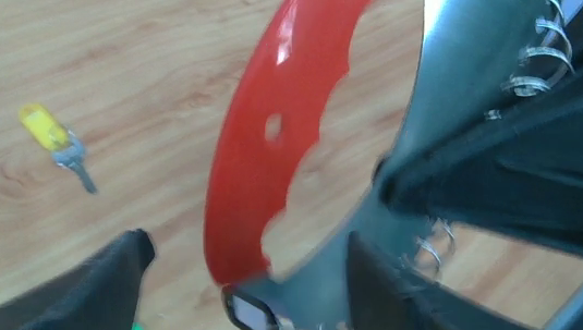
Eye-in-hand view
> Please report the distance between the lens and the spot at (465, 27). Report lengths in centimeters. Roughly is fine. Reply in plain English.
The depth is 15 centimetres.
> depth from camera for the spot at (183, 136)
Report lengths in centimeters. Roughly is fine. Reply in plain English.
It's about 42 centimetres away.
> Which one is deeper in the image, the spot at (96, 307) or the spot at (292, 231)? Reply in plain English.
The spot at (292, 231) is deeper.
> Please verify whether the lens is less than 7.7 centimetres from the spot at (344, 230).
no
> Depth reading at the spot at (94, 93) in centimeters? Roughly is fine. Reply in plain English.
It's 40 centimetres away.
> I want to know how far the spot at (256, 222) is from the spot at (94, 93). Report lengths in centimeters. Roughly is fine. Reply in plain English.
About 31 centimetres apart.
